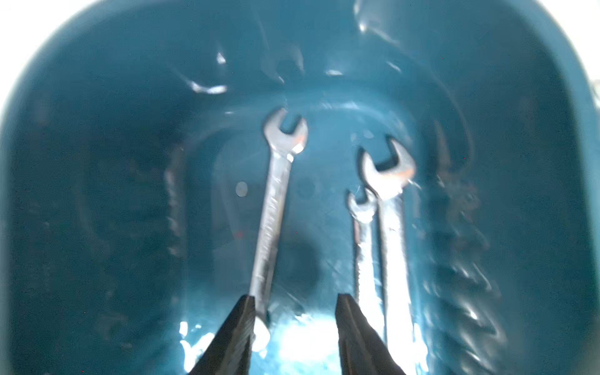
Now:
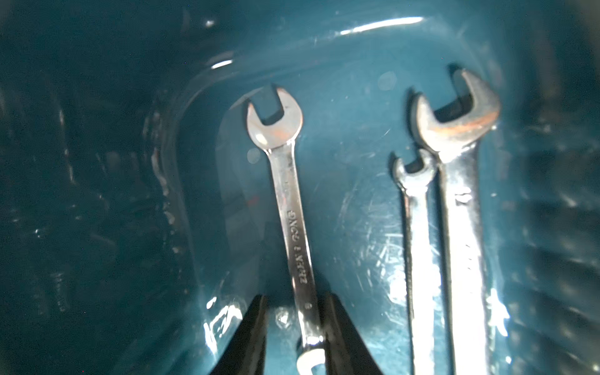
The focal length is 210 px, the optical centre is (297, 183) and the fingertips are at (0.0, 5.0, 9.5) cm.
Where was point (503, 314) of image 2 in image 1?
[421, 319]
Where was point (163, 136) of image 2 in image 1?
[178, 160]
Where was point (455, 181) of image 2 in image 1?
[389, 214]
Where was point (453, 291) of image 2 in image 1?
[388, 297]
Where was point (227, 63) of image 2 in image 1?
[236, 112]
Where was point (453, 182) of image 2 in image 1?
[388, 214]
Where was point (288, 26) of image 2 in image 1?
[286, 90]
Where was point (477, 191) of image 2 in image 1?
[403, 222]
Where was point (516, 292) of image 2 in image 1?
[428, 300]
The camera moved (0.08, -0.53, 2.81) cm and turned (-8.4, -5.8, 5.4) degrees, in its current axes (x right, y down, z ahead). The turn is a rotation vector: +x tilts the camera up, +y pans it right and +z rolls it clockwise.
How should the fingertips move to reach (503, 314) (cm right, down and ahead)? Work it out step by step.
In image 1: (421, 319)
Lens distortion: small
Corrected for the turn = (421, 319) rotated by (8.4, 5.8, -5.4) degrees = (451, 274)
Disparity in x = 451 − 503 = -52 px
Pixels from centre = 451 − 297 = 154 px
Depth = (focal length × move right − pixels from centre × move ahead) ÷ disparity = (210 × 0.08 − 154 × 2.81) ÷ (-52) = (16.8 − 432.74) ÷ (-52) = -415.94 ÷ (-52) = 8.0 cm
Right of the camera ≈ 7.9 cm
Down from the camera ≈ 4.7 cm
From the fingertips = (right, down, depth) − fingertips = (7.9, 4.7, 8.0) − (0.0, 5.0, 9.5) = (7.9, -0.3, -1.5) cm
Is that point where the fingertips would close? no
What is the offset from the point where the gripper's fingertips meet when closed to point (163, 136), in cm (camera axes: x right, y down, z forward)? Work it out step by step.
In image 1: (178, 160)
Lens distortion: small
Corrected for the turn = (178, 160) rotated by (8.4, 5.8, -5.4) degrees = (199, 140)
Disparity in x = 199 − 163 = 36 px
Pixels from centre = 199 − 297 = -98 px
Depth = (focal length × move right − pixels from centre × move ahead) ÷ disparity = (210 × 0.08 − (-98) × 2.81) ÷ 36 = (16.8 − (-275.38)) ÷ 36 = 292.18 ÷ 36 = 8.1 cm
Right of the camera = (x − centre x) × depth ÷ focal length = (163 − 297) × 8.1 ÷ 210 = -5.2 cm
Down from the camera = (y − centre y) × depth ÷ focal length = (136 − 183) × 8.1 ÷ 210 = -1.8 cm
From the fingertips = (right, down, depth) − fingertips = (-5.2, -1.8, 8.1) − (0.0, 5.0, 9.5) = (-5.2, -6.8, -1.4) cm
Is that point where the fingertips would close? no
